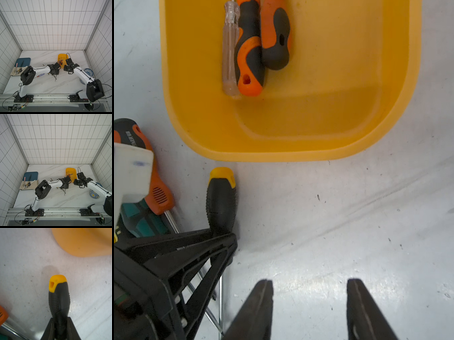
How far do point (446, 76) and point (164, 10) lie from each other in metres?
0.204

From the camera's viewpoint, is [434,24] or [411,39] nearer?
[411,39]

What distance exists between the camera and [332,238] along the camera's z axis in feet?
0.625

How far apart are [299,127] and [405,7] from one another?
0.108m

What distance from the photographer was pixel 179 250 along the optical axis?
0.170 meters

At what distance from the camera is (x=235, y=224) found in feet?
0.747

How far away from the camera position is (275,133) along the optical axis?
0.203 m

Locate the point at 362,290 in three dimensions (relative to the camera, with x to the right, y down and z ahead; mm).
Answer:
(30, 42, 82)

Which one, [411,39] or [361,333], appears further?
[411,39]

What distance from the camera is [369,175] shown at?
176 millimetres

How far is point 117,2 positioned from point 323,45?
0.830 ft

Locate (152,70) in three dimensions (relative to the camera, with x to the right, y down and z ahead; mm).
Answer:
(-140, -101, 260)

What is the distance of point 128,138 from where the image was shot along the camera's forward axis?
244 millimetres

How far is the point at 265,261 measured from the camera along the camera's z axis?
217 mm

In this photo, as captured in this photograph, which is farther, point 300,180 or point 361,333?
point 300,180

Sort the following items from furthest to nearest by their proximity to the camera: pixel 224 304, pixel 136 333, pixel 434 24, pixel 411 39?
pixel 224 304, pixel 434 24, pixel 136 333, pixel 411 39

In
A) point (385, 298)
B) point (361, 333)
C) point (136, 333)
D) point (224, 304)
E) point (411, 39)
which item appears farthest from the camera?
point (224, 304)

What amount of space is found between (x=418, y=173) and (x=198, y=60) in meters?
0.191

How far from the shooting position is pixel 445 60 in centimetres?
15.0

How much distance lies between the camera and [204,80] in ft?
0.626

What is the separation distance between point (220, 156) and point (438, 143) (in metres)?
0.156

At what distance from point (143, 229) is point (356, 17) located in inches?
10.47

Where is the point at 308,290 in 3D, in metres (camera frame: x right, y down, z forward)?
(0.023, 0.100, 0.201)
